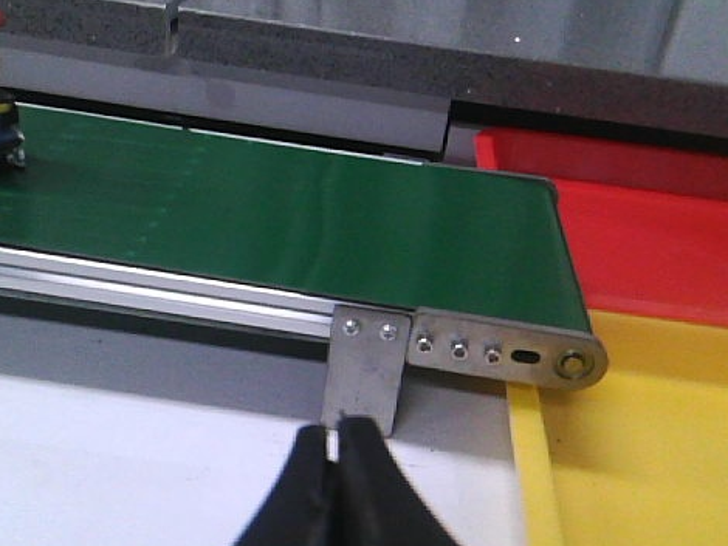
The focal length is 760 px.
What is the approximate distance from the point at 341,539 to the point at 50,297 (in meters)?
0.27

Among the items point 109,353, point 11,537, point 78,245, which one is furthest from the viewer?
point 109,353

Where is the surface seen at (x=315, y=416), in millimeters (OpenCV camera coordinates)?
(-23, 67, 354)

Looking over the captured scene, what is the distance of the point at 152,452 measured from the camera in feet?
1.06

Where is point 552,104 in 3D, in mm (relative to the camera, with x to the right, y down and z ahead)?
(141, -127, 582)

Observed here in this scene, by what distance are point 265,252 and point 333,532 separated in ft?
0.85

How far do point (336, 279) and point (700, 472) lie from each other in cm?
18.6

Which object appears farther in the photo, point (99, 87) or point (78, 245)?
point (99, 87)

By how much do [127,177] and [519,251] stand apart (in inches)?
7.86

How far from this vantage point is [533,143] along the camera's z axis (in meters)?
0.61

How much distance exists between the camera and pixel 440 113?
2.022ft

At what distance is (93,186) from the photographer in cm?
37.3

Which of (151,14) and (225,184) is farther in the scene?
(151,14)

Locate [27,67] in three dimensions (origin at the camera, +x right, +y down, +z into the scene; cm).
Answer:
(-27.8, -17.0, 62.1)

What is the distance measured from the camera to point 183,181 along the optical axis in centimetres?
38.8

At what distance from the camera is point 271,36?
579 mm

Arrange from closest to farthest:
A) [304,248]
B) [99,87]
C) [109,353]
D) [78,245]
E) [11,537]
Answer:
[11,537]
[78,245]
[304,248]
[109,353]
[99,87]

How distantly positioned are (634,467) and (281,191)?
21.4cm

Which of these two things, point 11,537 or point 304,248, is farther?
point 304,248

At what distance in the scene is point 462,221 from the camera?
390 mm

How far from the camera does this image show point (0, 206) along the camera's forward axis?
34.5 cm

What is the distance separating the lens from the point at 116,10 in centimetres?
57.7

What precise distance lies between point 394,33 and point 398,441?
35.6 cm
